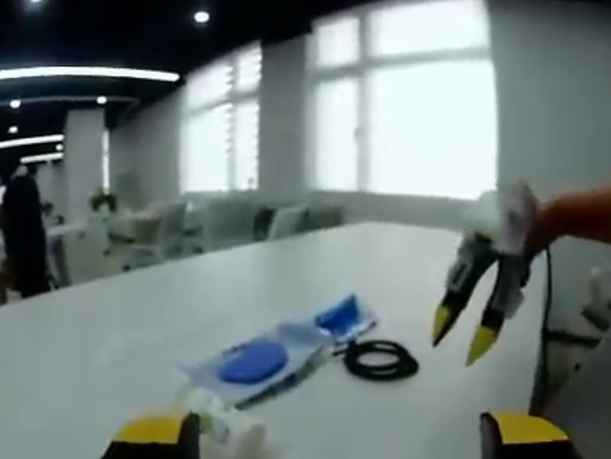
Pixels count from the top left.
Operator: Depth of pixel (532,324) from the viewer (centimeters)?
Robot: Approx. 55.7 cm.
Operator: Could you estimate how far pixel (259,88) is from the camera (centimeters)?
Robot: Approx. 344.8 cm.
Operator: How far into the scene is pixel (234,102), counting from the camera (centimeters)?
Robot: Approx. 371.8 cm.
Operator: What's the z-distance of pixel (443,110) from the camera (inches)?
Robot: Approx. 90.5 in.
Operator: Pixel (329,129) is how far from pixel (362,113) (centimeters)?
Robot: Approx. 36.2 cm.
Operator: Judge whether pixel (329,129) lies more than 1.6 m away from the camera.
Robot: Yes.
